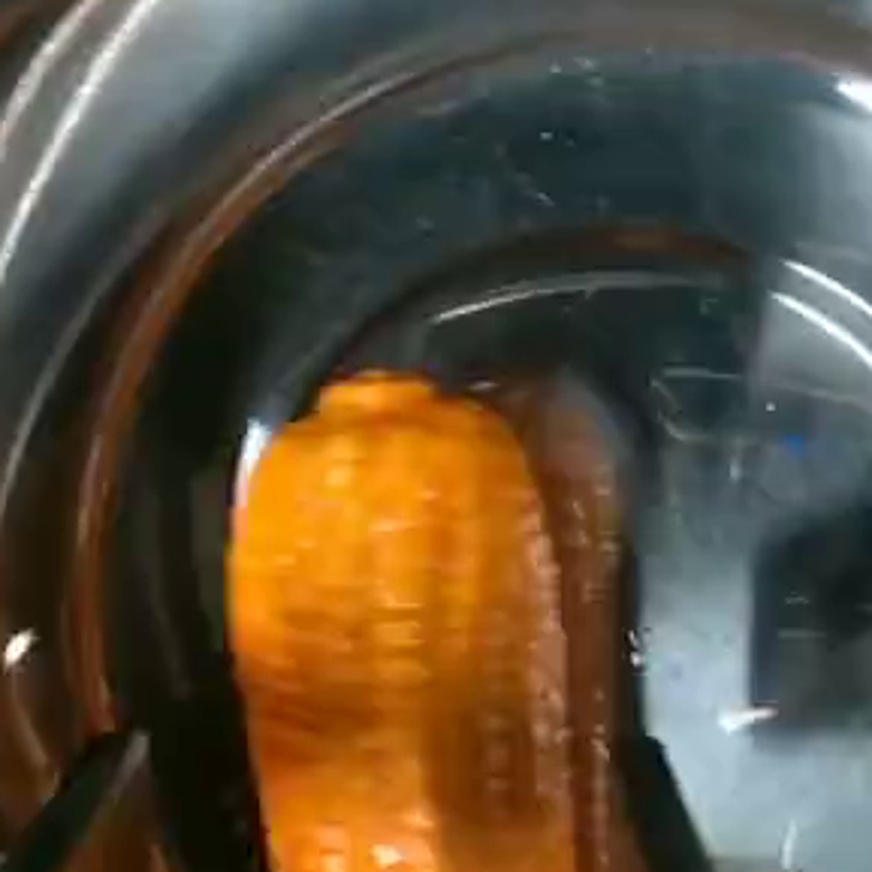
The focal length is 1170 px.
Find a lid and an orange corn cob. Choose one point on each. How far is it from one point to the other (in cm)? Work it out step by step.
Lid: at (825, 58), depth ~ 17.5 cm
Orange corn cob: at (396, 632), depth ~ 14.1 cm
Offset in the image plane ~ 10.0 cm
Depth offset = 17.5 - 14.1 = 3.4 cm
Total distance = sqrt(offset in the image plane**2 + depth offset**2) = sqrt(10.0**2 + 3.4**2) = 10.6 cm
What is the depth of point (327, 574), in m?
0.142
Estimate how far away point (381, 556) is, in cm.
14.1
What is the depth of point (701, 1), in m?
0.171
